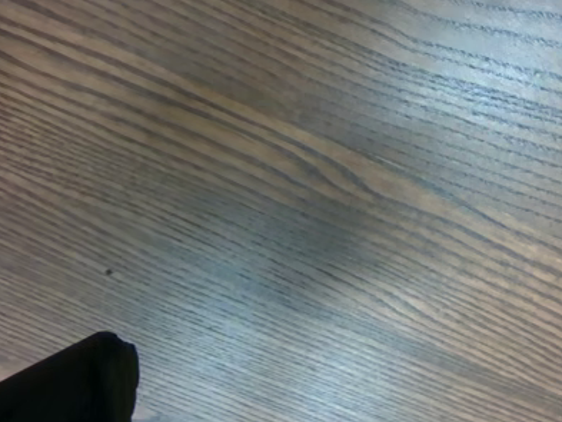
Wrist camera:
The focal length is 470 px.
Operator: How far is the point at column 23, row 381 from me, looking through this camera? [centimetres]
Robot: 7.8
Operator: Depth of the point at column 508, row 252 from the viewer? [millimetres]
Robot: 196
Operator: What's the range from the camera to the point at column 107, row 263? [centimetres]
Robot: 22.6
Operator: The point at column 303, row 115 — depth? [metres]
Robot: 0.192
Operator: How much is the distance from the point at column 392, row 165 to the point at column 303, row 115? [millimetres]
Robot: 43
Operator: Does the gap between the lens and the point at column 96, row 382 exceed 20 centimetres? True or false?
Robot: False
